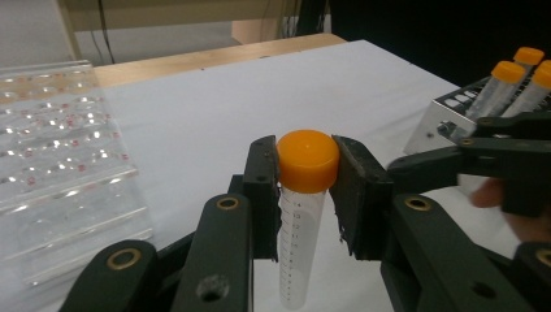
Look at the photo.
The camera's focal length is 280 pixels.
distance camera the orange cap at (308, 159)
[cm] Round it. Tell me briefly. It's 9 cm away.
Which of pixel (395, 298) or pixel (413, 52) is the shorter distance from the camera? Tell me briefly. Pixel (395, 298) is closest.
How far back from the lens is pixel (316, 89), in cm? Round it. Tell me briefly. 43 cm.
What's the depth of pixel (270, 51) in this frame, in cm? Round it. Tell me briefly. Pixel (270, 51) sits about 56 cm away.
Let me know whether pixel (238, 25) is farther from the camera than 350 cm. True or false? False
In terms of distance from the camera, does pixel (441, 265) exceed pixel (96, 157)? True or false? False
